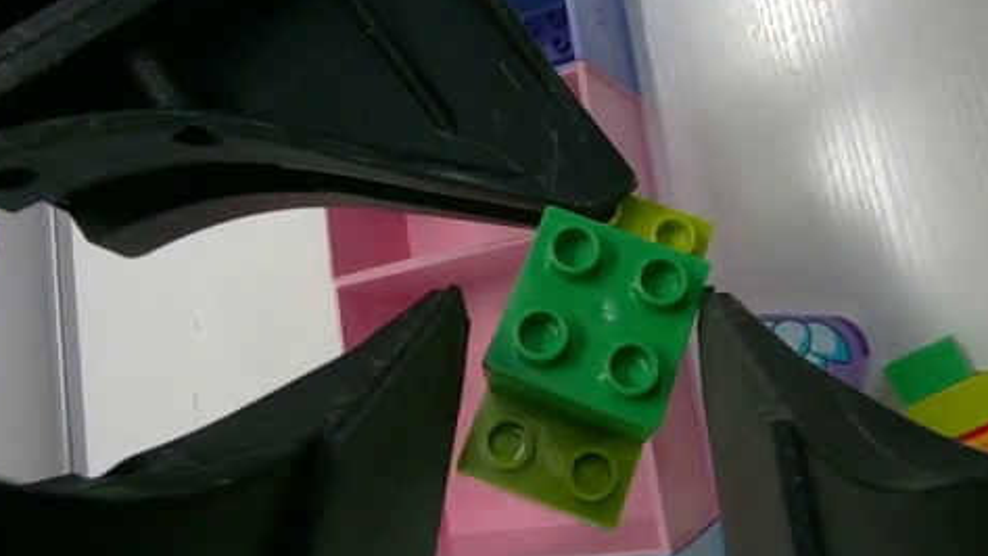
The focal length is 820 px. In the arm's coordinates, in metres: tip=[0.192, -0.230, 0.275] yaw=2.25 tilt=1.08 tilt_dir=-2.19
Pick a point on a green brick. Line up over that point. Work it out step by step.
Green brick: at (592, 335)
Where the gripper would land: (578, 311)
Gap right in the picture ≈ 0.008 m
Gap up in the picture ≈ -0.005 m
Picture right, in the arm's axes = (cos(yaw), sin(yaw)) = (cos(2.25), sin(2.25)) = (-0.628, 0.778)
Picture up, in the arm's axes = (-sin(yaw), cos(yaw)) = (-0.778, -0.628)
Move = gap right × picture right + gap up × picture up = 0.008 × (-0.628, 0.778) + (-0.005) × (-0.778, -0.628) = (-0.001, 0.009) m
Target = tip + move = (0.192, -0.230) + (-0.001, 0.009) = (0.191, -0.221) m
Length of the move = √((-0.001)² + 0.009²) = 0.009 m
Lined up already (within 0.02 m)? 0.009 < 0.02, so yes
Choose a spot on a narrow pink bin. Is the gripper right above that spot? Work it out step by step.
Narrow pink bin: at (402, 272)
Where the gripper would land: (578, 311)
Gap right in the picture ≈ -0.213 m
Gap up in the picture ≈ 0.028 m
Picture right, in the arm's axes = (cos(yaw), sin(yaw)) = (cos(2.25), sin(2.25)) = (-0.628, 0.778)
Picture up, in the arm's axes = (-sin(yaw), cos(yaw)) = (-0.778, -0.628)
Move = gap right × picture right + gap up × picture up = -0.213 × (-0.628, 0.778) + 0.028 × (-0.778, -0.628) = (0.112, -0.183) m
Target = tip + move = (0.192, -0.230) + (0.112, -0.183) = (0.304, -0.413) m
Length of the move = √(0.112² + (-0.183)²) = 0.215 m
Lined up (within 0.02 m)? 0.215 ≥ 0.02, so no
